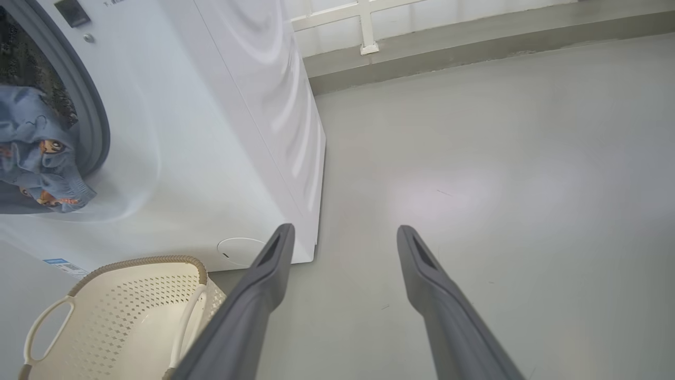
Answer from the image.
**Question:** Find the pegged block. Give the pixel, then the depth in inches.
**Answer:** pegged block not visible

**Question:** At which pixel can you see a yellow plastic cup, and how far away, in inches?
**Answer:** no yellow plastic cup in view

**Question:** From where this photo was taken, how far away is the white rail? I need it in inches. A rough figure will do.
**Answer:** 38

